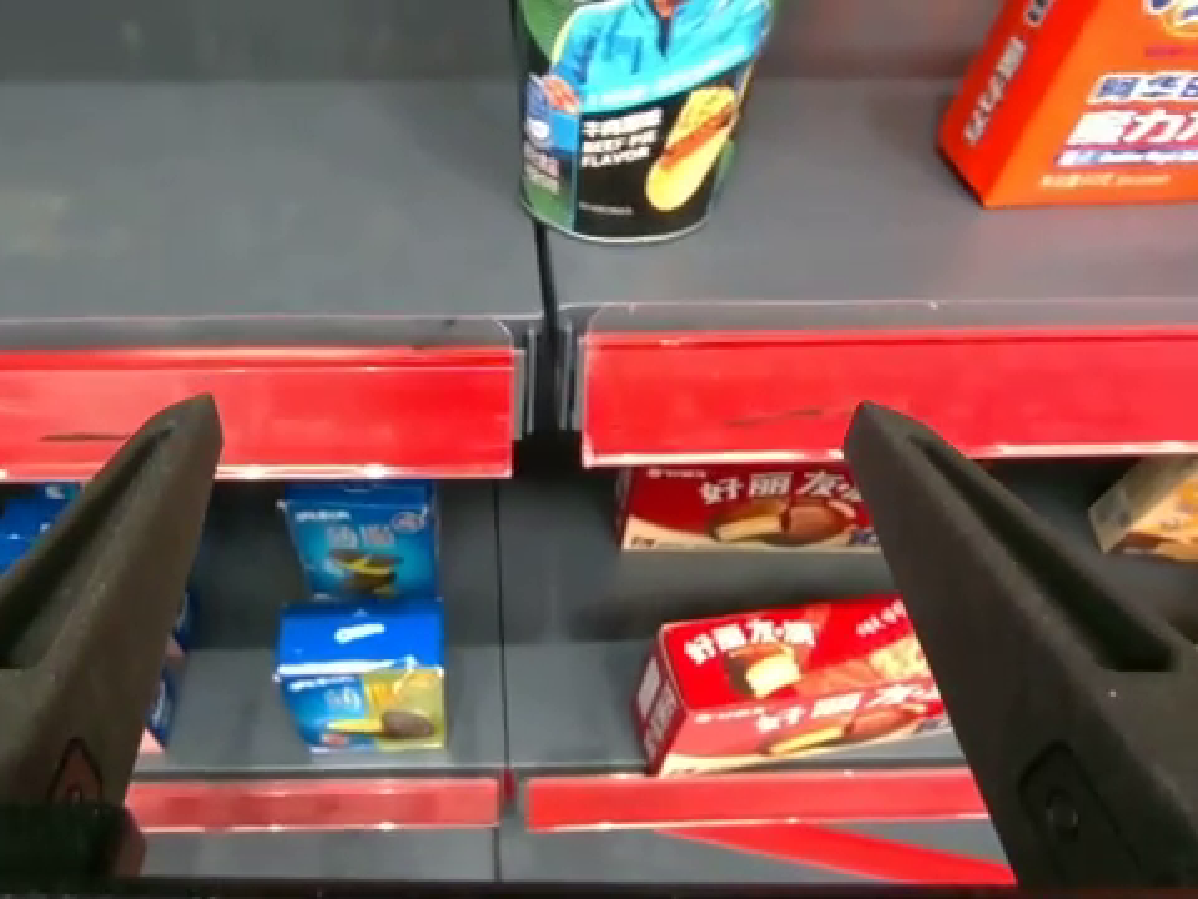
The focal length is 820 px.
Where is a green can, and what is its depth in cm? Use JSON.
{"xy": [650, 113], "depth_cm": 22.3}
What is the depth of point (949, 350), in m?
0.23
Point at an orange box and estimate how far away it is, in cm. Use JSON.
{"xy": [1134, 103], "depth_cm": 24.0}
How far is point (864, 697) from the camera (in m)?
0.50
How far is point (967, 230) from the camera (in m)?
0.26
